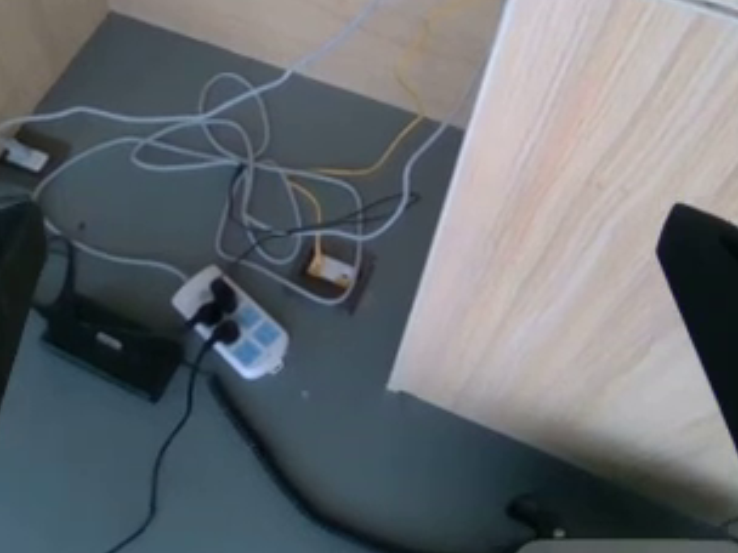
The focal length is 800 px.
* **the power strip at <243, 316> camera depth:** 108 cm
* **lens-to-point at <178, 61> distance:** 125 cm
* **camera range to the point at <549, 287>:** 69 cm
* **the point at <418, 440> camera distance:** 105 cm
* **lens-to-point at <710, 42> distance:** 44 cm
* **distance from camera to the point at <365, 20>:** 112 cm
